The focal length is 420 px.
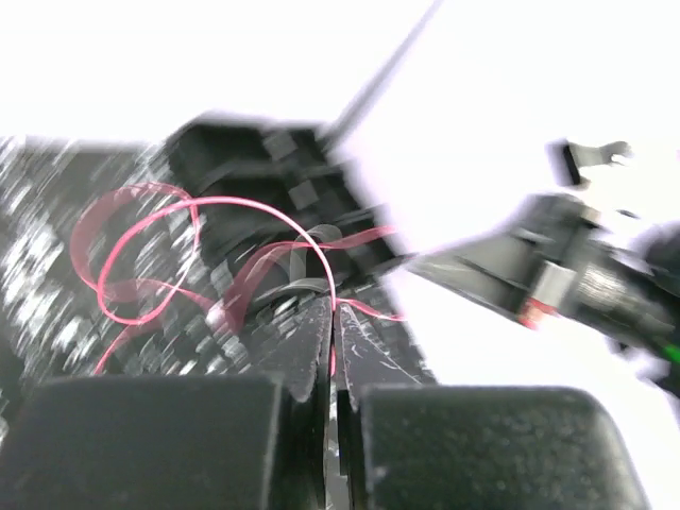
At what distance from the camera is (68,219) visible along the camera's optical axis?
0.574 m

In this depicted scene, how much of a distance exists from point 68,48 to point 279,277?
423 mm

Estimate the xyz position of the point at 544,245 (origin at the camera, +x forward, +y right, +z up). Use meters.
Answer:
(0.291, 0.144, 0.009)

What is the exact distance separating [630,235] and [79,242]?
631 mm

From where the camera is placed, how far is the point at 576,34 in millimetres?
633

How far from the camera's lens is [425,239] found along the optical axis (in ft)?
2.900

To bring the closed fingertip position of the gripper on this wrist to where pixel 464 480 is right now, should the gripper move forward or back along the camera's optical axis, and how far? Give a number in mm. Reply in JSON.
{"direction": "back", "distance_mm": 108}

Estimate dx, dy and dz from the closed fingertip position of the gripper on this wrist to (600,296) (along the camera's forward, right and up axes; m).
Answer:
(0.138, 0.184, -0.007)

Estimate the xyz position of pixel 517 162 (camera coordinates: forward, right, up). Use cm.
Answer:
(72.4, 31.0, 17.0)

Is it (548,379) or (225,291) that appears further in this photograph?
(548,379)

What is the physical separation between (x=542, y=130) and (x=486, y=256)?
504mm

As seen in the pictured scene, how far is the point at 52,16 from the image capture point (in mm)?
486

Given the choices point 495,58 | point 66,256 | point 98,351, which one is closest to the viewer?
point 98,351

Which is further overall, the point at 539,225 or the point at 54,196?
the point at 54,196

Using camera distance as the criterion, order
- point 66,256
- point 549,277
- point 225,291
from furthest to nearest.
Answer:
point 225,291, point 66,256, point 549,277

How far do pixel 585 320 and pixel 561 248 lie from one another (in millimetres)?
56

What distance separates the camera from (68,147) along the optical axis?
2.060ft

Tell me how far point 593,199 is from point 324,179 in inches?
23.59

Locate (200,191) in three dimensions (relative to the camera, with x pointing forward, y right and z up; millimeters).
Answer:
(709, -242, 115)

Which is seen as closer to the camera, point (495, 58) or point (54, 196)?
point (54, 196)

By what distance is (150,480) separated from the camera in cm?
2.9

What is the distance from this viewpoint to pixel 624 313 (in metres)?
0.291

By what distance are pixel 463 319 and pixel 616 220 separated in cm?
58.2

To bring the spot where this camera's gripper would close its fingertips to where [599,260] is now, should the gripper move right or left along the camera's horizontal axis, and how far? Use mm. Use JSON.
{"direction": "right", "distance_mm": 183}

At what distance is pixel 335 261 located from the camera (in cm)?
78.9

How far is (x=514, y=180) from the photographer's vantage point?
2.401ft

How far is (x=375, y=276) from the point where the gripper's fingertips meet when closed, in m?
0.717
